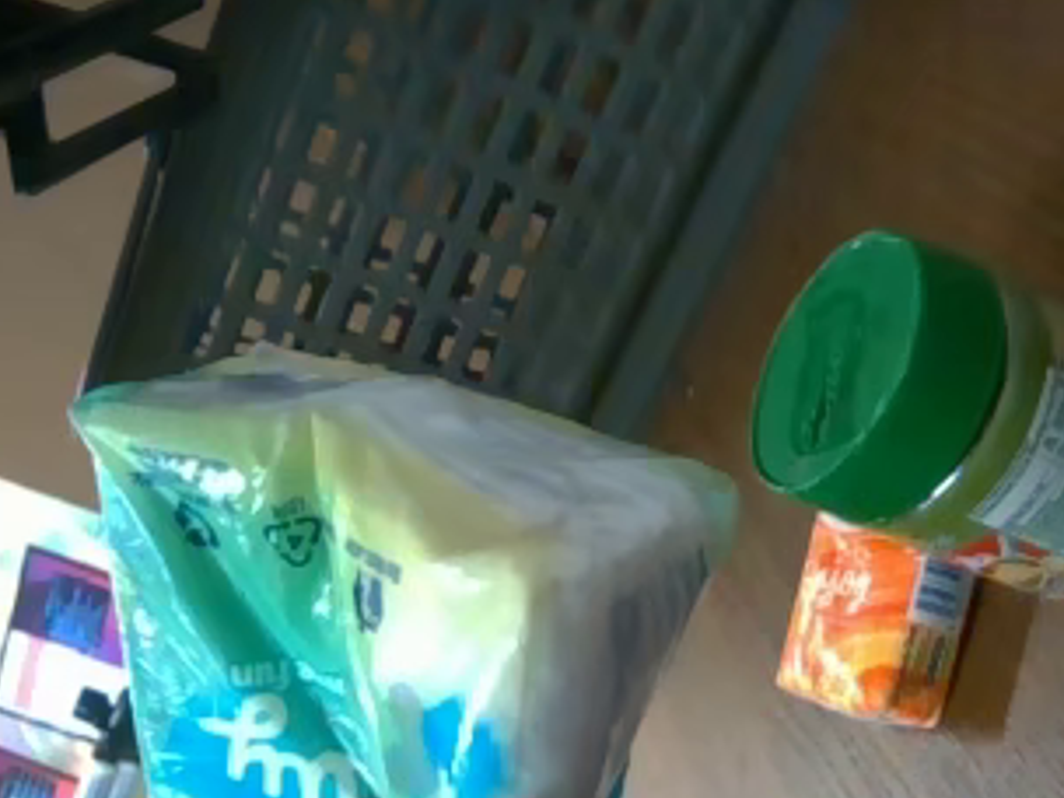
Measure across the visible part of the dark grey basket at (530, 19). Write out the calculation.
True size ≈ 27.5 cm
Edges: (212, 46), (745, 207)
Size in the image = sqrt((745 - 212)^2 + (207 - 46)^2) = 557 px
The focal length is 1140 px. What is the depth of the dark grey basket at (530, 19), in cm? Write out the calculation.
Depth = focal length * true size / size in the image = 1140 * 27.5 / 557 = 56.3 cm
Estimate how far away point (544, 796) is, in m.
0.075
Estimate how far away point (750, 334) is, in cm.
52.3
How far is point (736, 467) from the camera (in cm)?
48.9
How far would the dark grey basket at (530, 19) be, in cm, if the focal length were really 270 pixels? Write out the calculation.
Depth = focal length * true size / size in the image = 270 * 27.5 / 557 = 13.3 cm
